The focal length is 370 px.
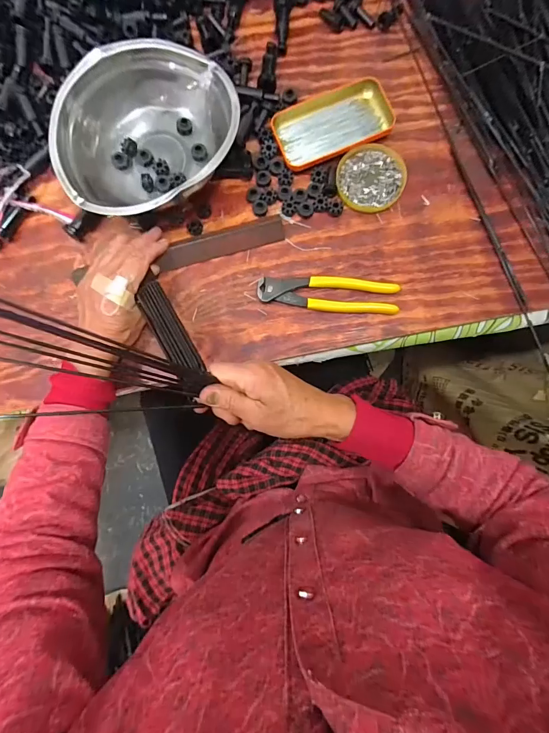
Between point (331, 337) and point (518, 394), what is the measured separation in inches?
26.02

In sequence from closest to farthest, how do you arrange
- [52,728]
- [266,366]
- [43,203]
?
1. [52,728]
2. [266,366]
3. [43,203]

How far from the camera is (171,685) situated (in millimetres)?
209

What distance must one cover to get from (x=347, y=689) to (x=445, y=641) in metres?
0.057

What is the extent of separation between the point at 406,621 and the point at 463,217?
0.437 metres

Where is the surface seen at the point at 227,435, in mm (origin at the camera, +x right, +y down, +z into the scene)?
(-85, 124, 667)

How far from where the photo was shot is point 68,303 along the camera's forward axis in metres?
0.477

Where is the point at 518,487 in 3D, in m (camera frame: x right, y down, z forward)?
(0.208, 0.103, 0.315)

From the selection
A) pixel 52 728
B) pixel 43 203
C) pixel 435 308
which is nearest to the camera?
pixel 52 728

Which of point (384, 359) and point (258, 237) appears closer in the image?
point (258, 237)

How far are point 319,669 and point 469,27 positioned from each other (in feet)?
2.256

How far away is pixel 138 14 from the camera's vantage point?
488 mm

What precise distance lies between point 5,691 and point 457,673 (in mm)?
257

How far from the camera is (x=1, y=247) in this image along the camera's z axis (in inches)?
19.04

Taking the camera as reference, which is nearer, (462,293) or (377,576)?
(377,576)

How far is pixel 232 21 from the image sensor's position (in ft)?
1.634

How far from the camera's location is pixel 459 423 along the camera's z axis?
832mm

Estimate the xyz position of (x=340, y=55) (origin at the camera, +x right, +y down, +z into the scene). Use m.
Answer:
(0.088, -0.417, 0.497)

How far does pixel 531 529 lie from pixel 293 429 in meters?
0.198

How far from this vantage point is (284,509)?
1.549 feet

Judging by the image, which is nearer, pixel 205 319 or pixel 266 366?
pixel 266 366

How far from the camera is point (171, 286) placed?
18.18 inches

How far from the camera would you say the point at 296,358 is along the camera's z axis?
470 millimetres
